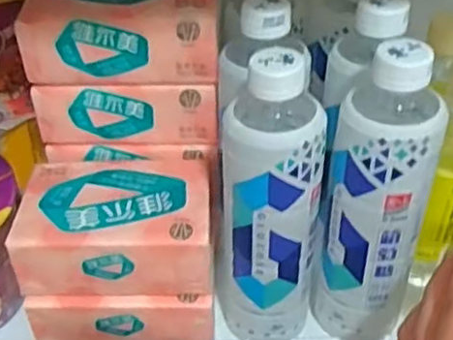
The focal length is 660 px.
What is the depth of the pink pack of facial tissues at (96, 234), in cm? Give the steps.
Edges: (11, 226), (210, 226)
True span ≈ 14.2 cm
Apparent span = 210 - 11 = 199 px
Distance = focal length × true span / apparent span = 660 × 14.2 / 199 = 47.1 cm
